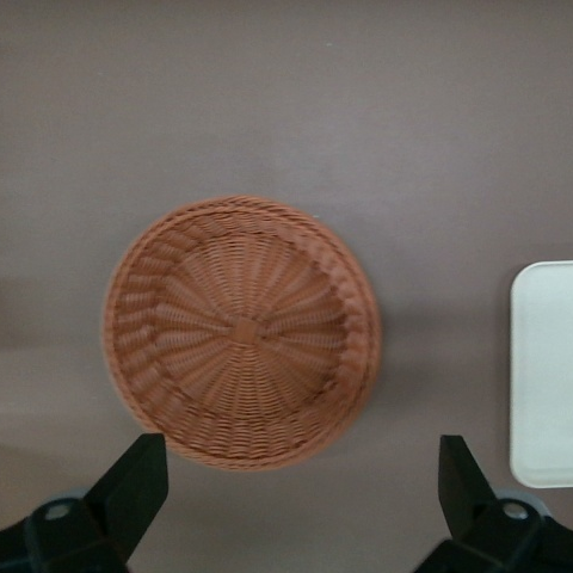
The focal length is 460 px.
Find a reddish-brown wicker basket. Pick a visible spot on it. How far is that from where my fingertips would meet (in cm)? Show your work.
Where the fingertips would meet: pixel (306, 441), depth: about 16.3 cm
Reddish-brown wicker basket: pixel (244, 321), depth: about 51.8 cm
Forward = object depth - fingertip depth = 51.8 - 16.3 = 35.5 cm
Right of the fingertips: about -9.6 cm
Down from the fingertips: about -2.0 cm
Distance = sqrt(forward^2 + right^2 + down^2) = sqrt(35.5^2 + (-9.6)^2 + (-2.0)^2) = 36.8 cm
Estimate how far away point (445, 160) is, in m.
0.504
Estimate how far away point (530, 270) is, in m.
0.512
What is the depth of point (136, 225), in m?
0.524
